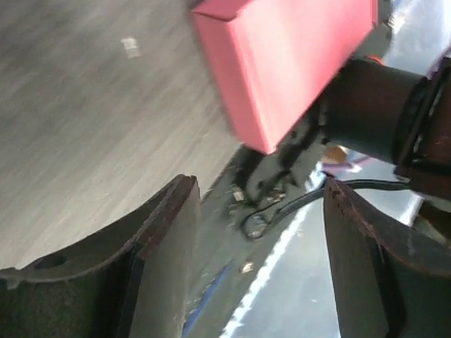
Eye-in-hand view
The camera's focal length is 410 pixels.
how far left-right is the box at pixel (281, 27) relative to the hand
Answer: 0.4 in to the right
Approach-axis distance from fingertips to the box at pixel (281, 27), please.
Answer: 3.0 in
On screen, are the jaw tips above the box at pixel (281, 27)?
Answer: no
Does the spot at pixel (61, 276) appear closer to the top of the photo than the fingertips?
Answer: no
